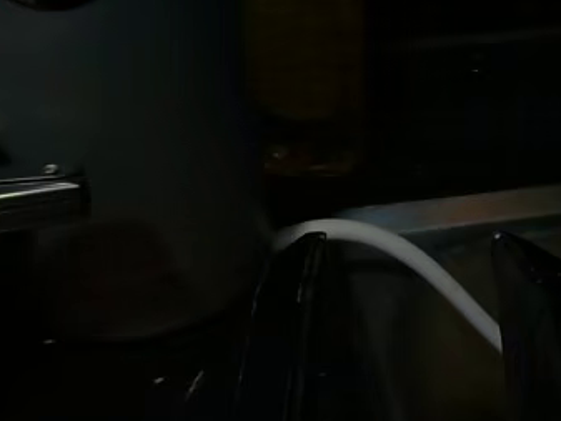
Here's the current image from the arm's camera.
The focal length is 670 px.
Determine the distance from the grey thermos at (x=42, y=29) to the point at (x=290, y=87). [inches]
distance from the grey thermos at (x=42, y=29) to the point at (x=290, y=87) is roughly 7.0 inches
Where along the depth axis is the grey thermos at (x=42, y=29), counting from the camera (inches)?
Relative to the camera, the grey thermos at (x=42, y=29) sits at a depth of 8.2 inches.
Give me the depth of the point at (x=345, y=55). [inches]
As far as I can tell, the point at (x=345, y=55) is 13.9 inches from the camera.
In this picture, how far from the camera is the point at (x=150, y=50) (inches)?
The depth of the point at (x=150, y=50) is 8.6 inches.
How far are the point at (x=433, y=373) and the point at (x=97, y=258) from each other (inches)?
As the crow flies, the point at (x=433, y=373) to the point at (x=97, y=258) is 7.3 inches.
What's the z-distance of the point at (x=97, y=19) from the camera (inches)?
The point at (x=97, y=19) is at a depth of 8.2 inches.
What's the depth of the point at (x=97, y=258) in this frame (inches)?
The depth of the point at (x=97, y=258) is 10.0 inches.
